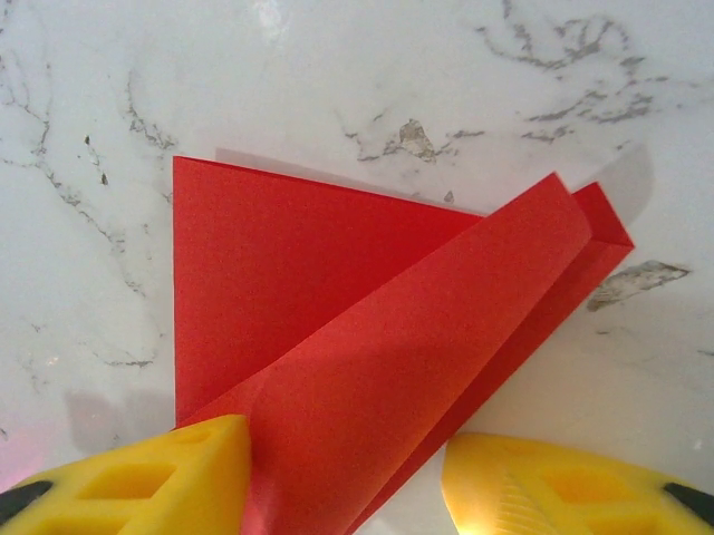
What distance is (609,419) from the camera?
0.08 meters

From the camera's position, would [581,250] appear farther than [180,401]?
No

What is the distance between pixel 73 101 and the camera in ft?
0.35

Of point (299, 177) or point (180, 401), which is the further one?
point (180, 401)

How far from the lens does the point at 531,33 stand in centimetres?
6.6

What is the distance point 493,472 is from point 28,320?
0.460ft

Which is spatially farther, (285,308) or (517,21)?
(285,308)

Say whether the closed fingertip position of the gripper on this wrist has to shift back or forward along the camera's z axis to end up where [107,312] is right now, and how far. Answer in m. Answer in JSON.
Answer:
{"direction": "forward", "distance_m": 0.026}

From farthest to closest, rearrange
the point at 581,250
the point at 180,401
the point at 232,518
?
the point at 180,401 → the point at 232,518 → the point at 581,250

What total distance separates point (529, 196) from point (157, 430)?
0.12m

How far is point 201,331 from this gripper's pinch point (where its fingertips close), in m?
0.04

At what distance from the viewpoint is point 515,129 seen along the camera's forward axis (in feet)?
0.23

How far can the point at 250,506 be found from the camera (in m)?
0.10

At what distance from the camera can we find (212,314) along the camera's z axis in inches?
3.95

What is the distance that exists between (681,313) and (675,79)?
0.114ft

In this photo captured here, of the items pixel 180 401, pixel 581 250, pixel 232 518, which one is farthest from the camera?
pixel 180 401

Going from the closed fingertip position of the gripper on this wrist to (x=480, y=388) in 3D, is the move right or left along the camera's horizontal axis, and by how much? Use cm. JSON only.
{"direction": "right", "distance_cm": 2.2}

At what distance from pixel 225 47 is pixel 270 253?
42 millimetres

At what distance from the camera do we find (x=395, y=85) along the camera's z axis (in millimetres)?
76

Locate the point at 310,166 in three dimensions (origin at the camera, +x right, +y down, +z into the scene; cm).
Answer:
(-0.9, -2.0, 8.6)

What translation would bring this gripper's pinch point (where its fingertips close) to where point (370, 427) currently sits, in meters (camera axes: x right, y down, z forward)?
(0.002, -0.008, -0.016)

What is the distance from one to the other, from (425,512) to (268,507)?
1.34 inches

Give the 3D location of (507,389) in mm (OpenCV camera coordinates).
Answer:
(28, 22, 81)

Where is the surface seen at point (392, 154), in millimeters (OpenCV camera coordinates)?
(6, -21, 79)

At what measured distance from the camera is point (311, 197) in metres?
0.08

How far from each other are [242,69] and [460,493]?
0.09 m

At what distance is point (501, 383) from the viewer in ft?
0.26
